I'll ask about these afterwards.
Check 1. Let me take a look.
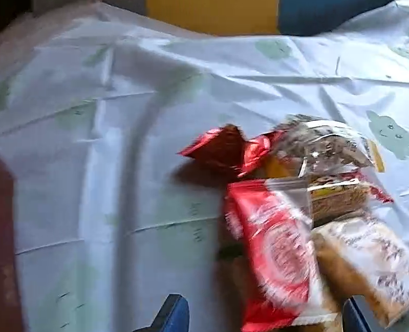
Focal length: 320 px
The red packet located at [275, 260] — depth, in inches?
6.1 in

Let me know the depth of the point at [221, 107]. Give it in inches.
11.7 in

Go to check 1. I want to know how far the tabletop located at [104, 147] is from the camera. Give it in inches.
11.0 in

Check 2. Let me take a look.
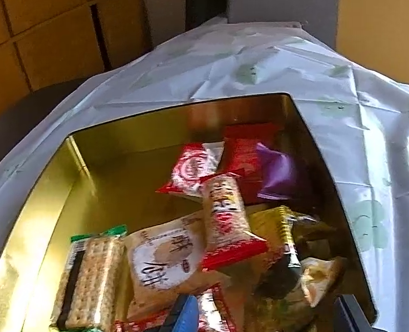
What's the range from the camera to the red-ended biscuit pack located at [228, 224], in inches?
8.4 in

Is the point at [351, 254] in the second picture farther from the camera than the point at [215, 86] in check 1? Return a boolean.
false

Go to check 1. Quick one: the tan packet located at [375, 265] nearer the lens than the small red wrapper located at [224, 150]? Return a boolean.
true

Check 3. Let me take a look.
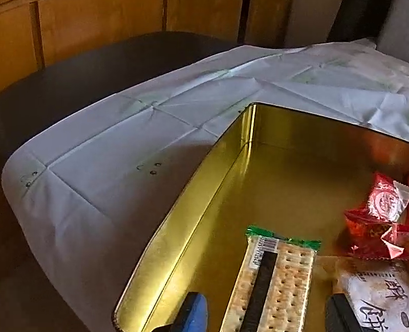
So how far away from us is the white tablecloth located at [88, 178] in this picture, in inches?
12.3 in

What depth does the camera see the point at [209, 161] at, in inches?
10.1 in

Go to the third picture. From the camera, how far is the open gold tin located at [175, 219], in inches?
8.4 in

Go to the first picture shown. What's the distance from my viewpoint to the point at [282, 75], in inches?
13.2 in

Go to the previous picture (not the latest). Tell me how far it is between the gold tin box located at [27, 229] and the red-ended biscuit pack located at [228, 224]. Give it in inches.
7.9 in

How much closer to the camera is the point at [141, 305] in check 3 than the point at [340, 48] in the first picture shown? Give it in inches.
8.4 in

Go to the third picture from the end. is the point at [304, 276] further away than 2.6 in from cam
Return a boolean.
true

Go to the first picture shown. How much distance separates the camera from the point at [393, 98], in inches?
12.3 in

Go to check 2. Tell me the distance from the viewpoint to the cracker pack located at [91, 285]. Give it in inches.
8.6 in

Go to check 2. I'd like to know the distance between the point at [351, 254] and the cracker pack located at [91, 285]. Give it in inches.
7.4 in

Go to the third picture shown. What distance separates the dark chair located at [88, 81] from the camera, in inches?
20.5 in

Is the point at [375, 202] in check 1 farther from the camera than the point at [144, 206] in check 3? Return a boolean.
false

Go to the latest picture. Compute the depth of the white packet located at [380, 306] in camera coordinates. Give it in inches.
6.3 in

